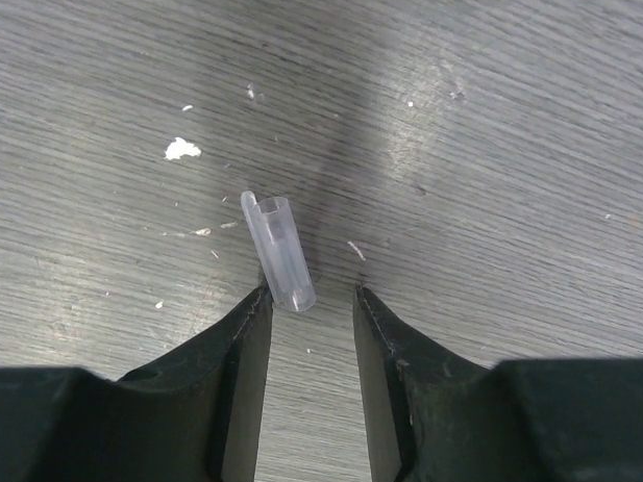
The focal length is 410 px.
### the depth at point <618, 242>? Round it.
roughly 6 inches

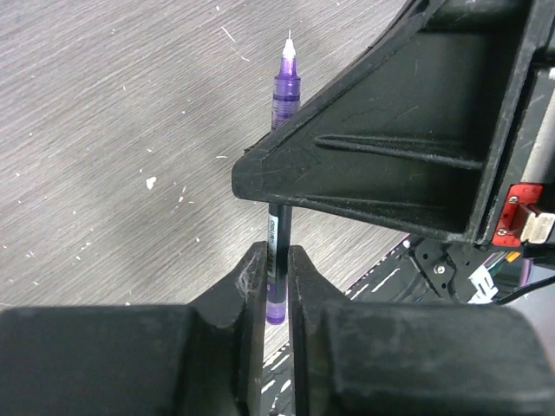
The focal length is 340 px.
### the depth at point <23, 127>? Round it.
roughly 10 inches

